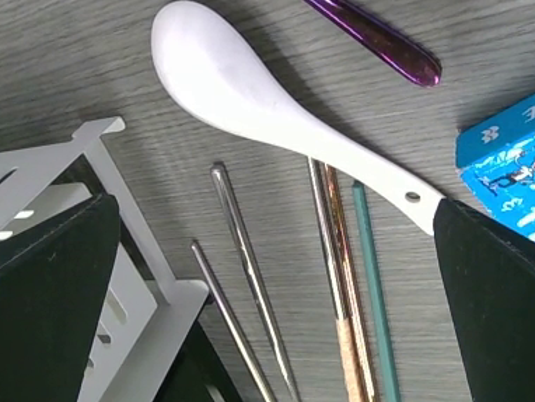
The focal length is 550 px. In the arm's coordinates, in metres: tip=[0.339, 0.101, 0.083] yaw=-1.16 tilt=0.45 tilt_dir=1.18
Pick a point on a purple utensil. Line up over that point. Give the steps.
Purple utensil: pixel (416, 63)
Spot straight below the gripper: (335, 97)
Gap right in the picture ≈ 0.028 m
Gap up in the picture ≈ 0.019 m
Picture right, in the arm's axes = (cos(yaw), sin(yaw)) = (cos(-1.16), sin(-1.16)) = (0.399, -0.917)
Picture up, in the arm's axes = (-sin(yaw), cos(yaw)) = (0.917, 0.399)
Move = gap right × picture right + gap up × picture up = 0.028 × (0.399, -0.917) + 0.019 × (0.917, 0.399) = (0.029, -0.018) m
Goal = tip + move = (0.339, 0.101) + (0.029, -0.018) = (0.368, 0.083) m
Length of the move = √(0.029² + (-0.018)²) = 0.034 m
Lined up before the move (within 0.02 m)? 0.034 ≥ 0.02, so no
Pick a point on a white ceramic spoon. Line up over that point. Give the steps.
White ceramic spoon: pixel (212, 70)
Spot straight below the gripper: (335, 97)
Gap right in the picture ≈ -0.041 m
Gap up in the picture ≈ 0.012 m
Picture right, in the arm's axes = (cos(yaw), sin(yaw)) = (cos(-1.16), sin(-1.16)) = (0.399, -0.917)
Picture up, in the arm's axes = (-sin(yaw), cos(yaw)) = (0.917, 0.399)
Move = gap right × picture right + gap up × picture up = -0.041 × (0.399, -0.917) + 0.012 × (0.917, 0.399) = (-0.005, 0.042) m
Goal = tip + move = (0.339, 0.101) + (-0.005, 0.042) = (0.334, 0.143) m
Length of the move = √((-0.005)² + 0.042²) = 0.042 m
Lined up before the move (within 0.02 m)? 0.042 ≥ 0.02, so no
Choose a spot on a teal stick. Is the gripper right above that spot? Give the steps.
Teal stick: pixel (367, 238)
Spot straight below the gripper: (335, 97)
Gap right in the picture ≈ 0.018 m
Gap up in the picture ≈ -0.064 m
Picture right, in the arm's axes = (cos(yaw), sin(yaw)) = (cos(-1.16), sin(-1.16)) = (0.399, -0.917)
Picture up, in the arm's axes = (-sin(yaw), cos(yaw)) = (0.917, 0.399)
Move = gap right × picture right + gap up × picture up = 0.018 × (0.399, -0.917) + (-0.064) × (0.917, 0.399) = (-0.052, -0.042) m
Goal = tip + move = (0.339, 0.101) + (-0.052, -0.042) = (0.287, 0.059) m
Length of the move = √((-0.052)² + (-0.042)²) = 0.067 m
Lined up (within 0.02 m)? 0.067 ≥ 0.02, so no
